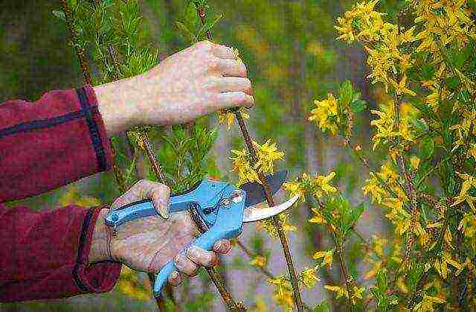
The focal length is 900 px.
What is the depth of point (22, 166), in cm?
85.5
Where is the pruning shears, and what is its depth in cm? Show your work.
Location: (210, 212)
Opposite edges: (114, 230), (297, 196)
Span in pixels = √((297 − 114)² + (230 − 196)²) = 186 px
True span ≈ 19.5 cm
Distance from the camera = focal length × true span ÷ span in pixels = 900 × 19.5 ÷ 186 = 94.4 cm
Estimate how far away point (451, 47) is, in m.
0.960
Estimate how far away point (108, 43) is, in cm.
102.5
